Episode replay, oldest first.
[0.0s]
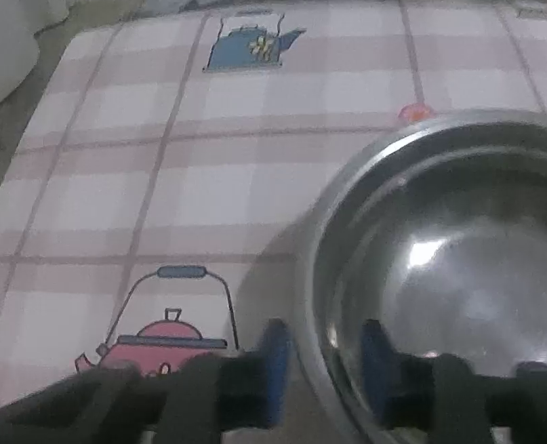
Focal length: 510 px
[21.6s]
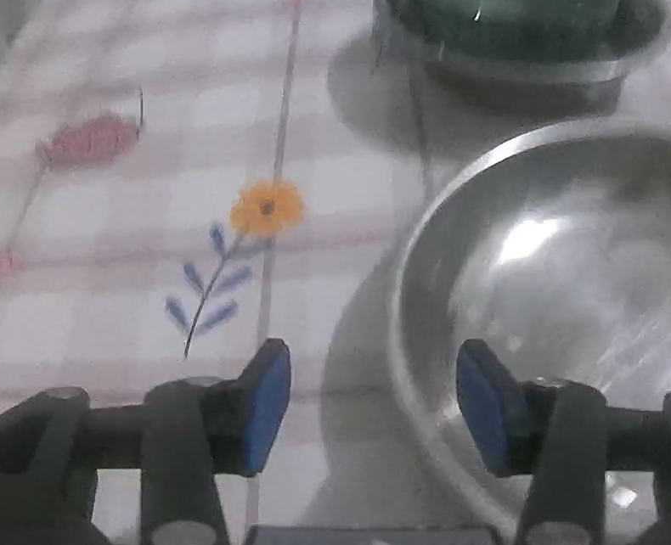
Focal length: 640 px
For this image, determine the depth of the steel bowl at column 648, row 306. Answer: 23.6 cm
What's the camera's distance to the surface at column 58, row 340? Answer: 26.7 cm
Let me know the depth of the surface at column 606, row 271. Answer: 24.8 cm
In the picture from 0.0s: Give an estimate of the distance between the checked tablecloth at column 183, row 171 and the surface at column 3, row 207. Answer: 11.6 cm
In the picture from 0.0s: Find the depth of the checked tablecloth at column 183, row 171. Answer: 26.5 cm
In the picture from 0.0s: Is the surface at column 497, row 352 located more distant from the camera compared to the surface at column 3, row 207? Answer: Nope
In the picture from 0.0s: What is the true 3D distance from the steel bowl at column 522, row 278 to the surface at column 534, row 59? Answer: 18.9 cm
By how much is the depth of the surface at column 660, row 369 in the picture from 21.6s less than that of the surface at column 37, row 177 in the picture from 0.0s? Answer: 6.2 cm
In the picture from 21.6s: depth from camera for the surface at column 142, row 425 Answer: 9.1 cm
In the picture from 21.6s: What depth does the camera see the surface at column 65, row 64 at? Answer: 42.5 cm
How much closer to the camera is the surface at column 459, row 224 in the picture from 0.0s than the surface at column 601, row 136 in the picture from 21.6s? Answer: 7.5 cm
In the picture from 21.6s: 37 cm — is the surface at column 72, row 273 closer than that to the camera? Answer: Yep
